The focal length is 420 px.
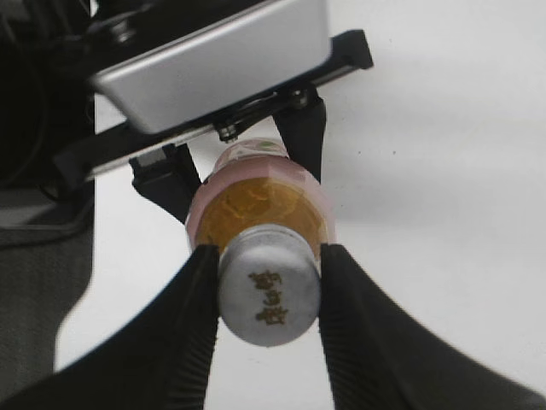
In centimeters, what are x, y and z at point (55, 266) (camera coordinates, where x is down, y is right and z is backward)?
(19.7, -55.7, -107.3)

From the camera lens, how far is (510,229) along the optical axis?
0.363 metres

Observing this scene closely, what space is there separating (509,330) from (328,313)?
1.145ft

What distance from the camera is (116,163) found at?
0.187m

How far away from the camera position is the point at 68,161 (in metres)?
0.186

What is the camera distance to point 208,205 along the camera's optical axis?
0.147 meters

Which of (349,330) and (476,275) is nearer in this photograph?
(349,330)

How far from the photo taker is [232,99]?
0.393 ft

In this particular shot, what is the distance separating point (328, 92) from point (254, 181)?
20.1cm

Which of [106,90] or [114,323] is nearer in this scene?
[106,90]

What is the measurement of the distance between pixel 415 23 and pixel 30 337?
1190 mm

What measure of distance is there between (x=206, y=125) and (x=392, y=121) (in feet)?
0.677

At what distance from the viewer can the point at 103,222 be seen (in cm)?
32.2

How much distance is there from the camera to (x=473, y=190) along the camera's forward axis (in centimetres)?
35.4

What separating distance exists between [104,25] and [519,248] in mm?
372

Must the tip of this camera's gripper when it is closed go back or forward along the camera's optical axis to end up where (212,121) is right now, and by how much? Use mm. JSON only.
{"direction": "forward", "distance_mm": 53}

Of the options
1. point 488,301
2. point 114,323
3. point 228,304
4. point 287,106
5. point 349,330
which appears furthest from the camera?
point 488,301

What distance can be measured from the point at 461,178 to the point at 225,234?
0.275 meters

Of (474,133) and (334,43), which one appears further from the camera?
(474,133)

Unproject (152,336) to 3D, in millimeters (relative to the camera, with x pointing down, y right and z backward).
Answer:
(26, -22, -75)

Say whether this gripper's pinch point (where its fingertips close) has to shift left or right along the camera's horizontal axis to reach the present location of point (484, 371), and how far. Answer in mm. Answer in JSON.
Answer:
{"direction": "right", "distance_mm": 33}

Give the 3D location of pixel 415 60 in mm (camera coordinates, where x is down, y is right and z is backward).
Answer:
(-102, 112, -334)

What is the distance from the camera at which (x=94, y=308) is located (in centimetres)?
32.9

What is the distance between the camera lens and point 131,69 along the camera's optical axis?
107 millimetres

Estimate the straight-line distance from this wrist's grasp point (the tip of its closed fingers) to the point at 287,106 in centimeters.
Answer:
9.6

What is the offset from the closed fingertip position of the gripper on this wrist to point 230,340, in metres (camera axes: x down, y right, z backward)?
(0.099, -0.035, -0.226)

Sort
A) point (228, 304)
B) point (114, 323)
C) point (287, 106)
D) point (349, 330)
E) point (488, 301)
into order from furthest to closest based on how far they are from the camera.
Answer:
point (488, 301) > point (114, 323) > point (287, 106) > point (228, 304) > point (349, 330)
